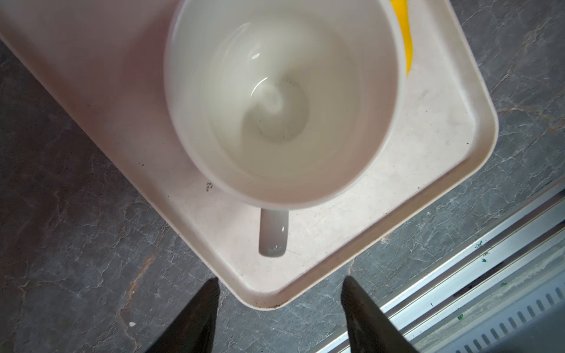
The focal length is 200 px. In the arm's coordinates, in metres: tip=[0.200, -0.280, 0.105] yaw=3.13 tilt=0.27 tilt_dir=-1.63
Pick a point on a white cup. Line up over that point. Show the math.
White cup: pixel (284, 100)
Spot straight below the gripper: (276, 211)
Gap right in the image ≈ 0.006 m
Gap up in the image ≈ 0.092 m
Image right, in the arm's axes = (cos(yaw), sin(yaw)) = (cos(3.13), sin(3.13)) = (-1.000, 0.012)
Image up, in the arm's axes = (-sin(yaw), cos(yaw)) = (-0.012, -1.000)
Move = gap right × image right + gap up × image up = 0.006 × (-1.000, 0.012) + 0.092 × (-0.012, -1.000) = (-0.007, -0.092) m
Target = tip + move = (0.200, -0.280) + (-0.007, -0.092) = (0.193, -0.372) m
Length of the move = √((-0.007)² + (-0.092)²) = 0.092 m
Lined up before moving (within 0.02 m)? 0.092 ≥ 0.02, so no
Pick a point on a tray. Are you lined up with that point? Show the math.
Tray: pixel (428, 128)
Spot straight below the gripper: (276, 211)
Gap right in the image ≈ 0.132 m
Gap up in the image ≈ 0.072 m
Image right, in the arm's axes = (cos(yaw), sin(yaw)) = (cos(3.13), sin(3.13)) = (-1.000, 0.012)
Image up, in the arm's axes = (-sin(yaw), cos(yaw)) = (-0.012, -1.000)
Move = gap right × image right + gap up × image up = 0.132 × (-1.000, 0.012) + 0.072 × (-0.012, -1.000) = (-0.133, -0.070) m
Target = tip + move = (0.200, -0.280) + (-0.133, -0.070) = (0.067, -0.350) m
Length of the move = √((-0.133)² + (-0.070)²) = 0.150 m
Lined up (within 0.02 m)? 0.150 ≥ 0.02, so no
